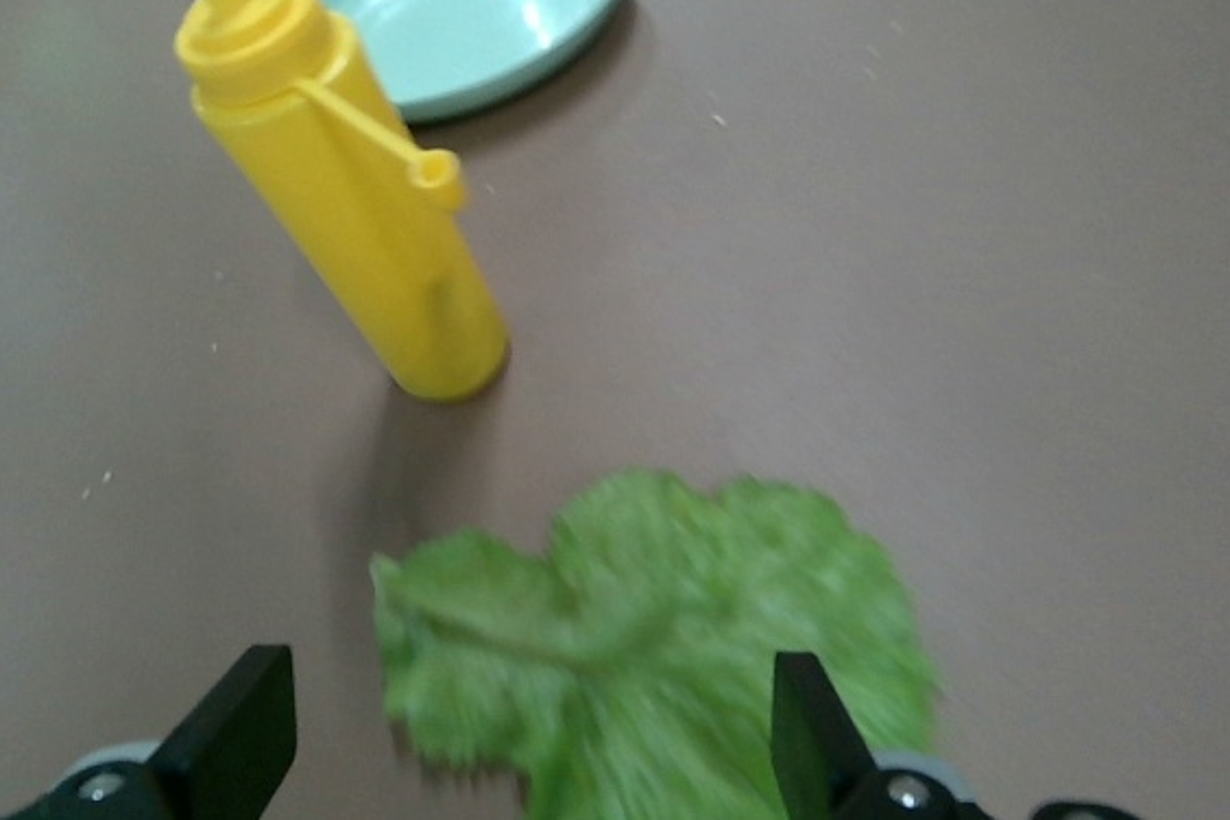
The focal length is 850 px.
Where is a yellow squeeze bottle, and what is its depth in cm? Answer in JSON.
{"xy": [288, 92], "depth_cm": 20.9}
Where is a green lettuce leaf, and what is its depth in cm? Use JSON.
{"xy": [598, 670], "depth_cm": 22.9}
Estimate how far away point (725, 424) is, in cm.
28.3
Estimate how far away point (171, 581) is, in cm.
29.9
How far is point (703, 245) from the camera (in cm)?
33.2
